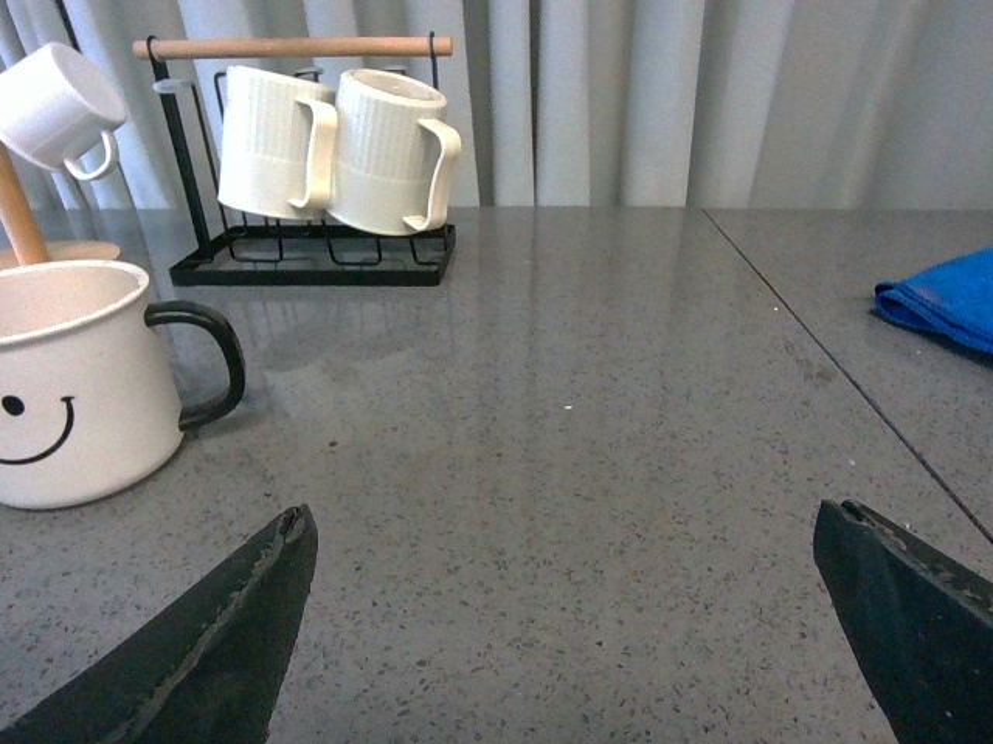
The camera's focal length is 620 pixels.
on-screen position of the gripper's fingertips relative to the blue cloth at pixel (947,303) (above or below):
Below.
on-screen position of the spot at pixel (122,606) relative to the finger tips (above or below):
Below.
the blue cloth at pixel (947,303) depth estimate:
39.6 cm.
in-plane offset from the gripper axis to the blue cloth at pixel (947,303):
Right 28.2 cm / down 8.5 cm.
